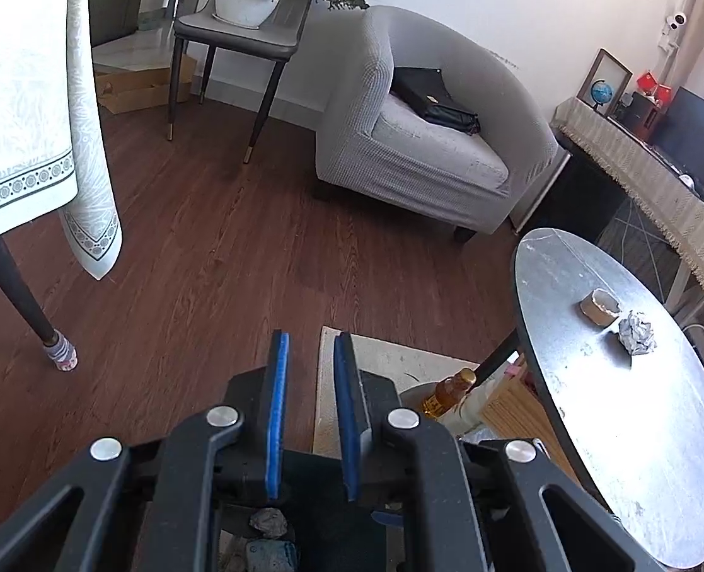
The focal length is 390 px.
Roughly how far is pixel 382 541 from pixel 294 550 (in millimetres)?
235

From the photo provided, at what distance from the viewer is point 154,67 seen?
1.572 metres

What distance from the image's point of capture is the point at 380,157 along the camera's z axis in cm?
107.9

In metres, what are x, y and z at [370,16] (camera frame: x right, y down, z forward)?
(0.080, -0.848, 1.016)

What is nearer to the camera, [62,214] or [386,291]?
[62,214]

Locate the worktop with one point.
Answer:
(647, 445)

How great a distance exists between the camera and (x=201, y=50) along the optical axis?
1.345 m

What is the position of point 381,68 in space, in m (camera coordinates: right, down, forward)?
(0.087, -0.547, 0.875)

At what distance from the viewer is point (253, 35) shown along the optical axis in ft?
3.246

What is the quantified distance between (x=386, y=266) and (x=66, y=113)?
0.980m

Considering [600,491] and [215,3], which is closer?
[600,491]

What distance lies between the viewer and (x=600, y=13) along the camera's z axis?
1175 mm

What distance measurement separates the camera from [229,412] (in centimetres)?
7.9

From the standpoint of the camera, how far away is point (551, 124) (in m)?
1.599

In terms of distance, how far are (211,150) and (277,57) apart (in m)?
0.414

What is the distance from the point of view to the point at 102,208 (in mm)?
363

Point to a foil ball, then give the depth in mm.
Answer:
(637,333), 329 mm

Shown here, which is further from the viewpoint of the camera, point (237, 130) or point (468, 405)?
point (237, 130)

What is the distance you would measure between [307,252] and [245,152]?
529 millimetres
